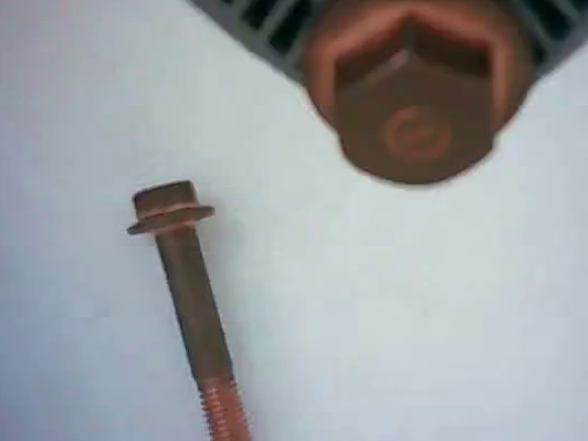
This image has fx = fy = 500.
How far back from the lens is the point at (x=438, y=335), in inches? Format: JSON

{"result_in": 10.8}

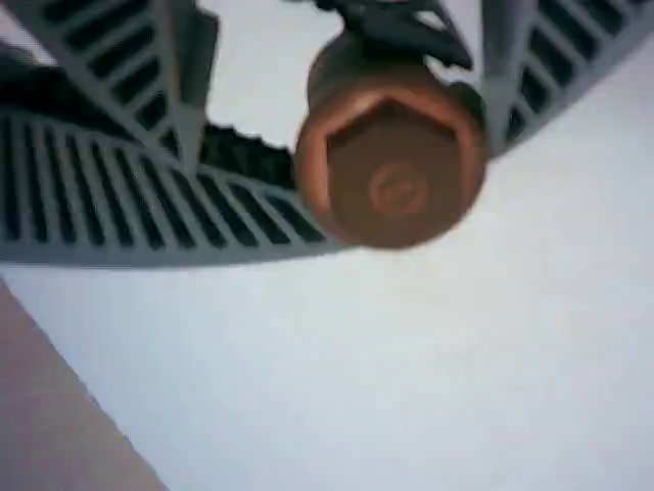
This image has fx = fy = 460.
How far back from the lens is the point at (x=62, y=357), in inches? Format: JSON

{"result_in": 8.5}

